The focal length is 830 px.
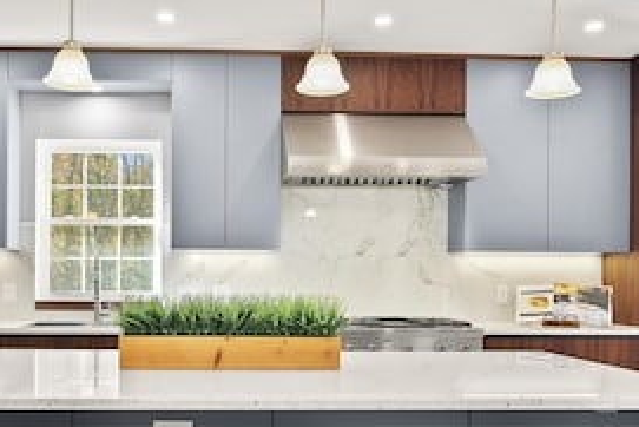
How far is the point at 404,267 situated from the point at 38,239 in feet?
7.63

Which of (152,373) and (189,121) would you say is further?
(189,121)

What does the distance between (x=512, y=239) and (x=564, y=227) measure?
1.06 feet

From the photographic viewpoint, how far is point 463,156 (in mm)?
4919

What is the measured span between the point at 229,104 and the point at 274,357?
2723 mm

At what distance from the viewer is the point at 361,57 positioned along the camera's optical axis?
5.12 metres

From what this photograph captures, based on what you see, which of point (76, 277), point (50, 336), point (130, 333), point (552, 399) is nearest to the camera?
point (552, 399)

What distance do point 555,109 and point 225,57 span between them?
6.61ft

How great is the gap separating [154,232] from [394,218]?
1539 millimetres

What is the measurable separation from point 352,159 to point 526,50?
49.3 inches

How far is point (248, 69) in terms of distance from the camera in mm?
4991

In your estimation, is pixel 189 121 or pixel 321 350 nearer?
pixel 321 350

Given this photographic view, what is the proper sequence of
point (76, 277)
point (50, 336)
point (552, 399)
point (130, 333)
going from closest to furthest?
point (552, 399) → point (130, 333) → point (50, 336) → point (76, 277)

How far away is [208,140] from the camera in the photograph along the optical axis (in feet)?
16.1

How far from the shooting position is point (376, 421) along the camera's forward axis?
2.38 metres

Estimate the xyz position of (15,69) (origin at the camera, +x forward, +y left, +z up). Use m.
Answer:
(4.80, 1.78, 0.84)

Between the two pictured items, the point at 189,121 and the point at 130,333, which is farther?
the point at 189,121

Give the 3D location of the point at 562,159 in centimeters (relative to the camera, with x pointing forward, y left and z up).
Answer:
(528, -144, 31)

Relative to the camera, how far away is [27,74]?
15.8 feet

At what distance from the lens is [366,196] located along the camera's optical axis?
540 cm

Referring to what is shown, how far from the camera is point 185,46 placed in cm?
487

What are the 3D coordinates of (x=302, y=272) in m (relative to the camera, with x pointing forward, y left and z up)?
(5.31, 0.12, -0.38)

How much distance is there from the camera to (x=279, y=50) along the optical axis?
499cm
